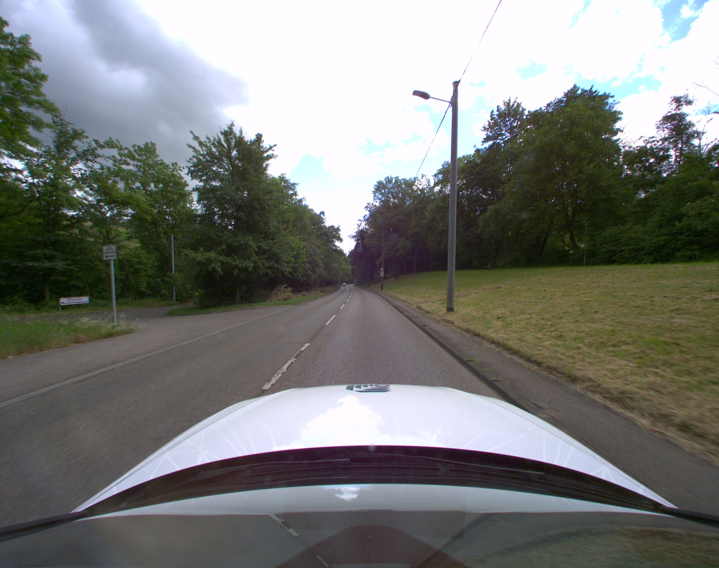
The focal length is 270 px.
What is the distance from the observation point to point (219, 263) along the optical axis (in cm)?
1740

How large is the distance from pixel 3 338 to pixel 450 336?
1088 centimetres

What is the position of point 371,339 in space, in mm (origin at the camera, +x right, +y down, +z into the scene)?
(196, 1531, 7335)

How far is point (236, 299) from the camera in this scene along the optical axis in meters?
20.4

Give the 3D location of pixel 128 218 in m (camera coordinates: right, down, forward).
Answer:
(-28.37, -7.53, 32.35)

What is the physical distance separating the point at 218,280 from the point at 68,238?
17.0 metres

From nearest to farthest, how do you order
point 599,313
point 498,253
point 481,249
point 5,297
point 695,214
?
point 599,313, point 695,214, point 5,297, point 498,253, point 481,249

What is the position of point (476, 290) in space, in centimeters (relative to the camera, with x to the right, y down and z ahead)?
(714, 51, 1716)

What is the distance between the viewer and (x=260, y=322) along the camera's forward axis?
35.5ft

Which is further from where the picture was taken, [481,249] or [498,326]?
[481,249]

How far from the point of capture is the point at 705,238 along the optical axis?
47.8 ft

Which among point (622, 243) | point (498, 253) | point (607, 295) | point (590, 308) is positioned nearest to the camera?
point (590, 308)

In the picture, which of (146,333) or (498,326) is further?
(146,333)

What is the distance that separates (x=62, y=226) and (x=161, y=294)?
10599 millimetres

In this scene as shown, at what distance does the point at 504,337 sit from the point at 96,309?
33589mm

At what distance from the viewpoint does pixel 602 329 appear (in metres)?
5.68

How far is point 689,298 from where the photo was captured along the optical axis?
6.67m

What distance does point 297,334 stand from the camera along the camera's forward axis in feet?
26.9

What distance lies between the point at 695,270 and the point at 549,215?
13.4 metres

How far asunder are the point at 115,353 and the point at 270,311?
8.44m

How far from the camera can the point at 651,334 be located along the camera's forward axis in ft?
16.6

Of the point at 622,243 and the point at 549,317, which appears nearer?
the point at 549,317

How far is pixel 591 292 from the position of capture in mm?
9732
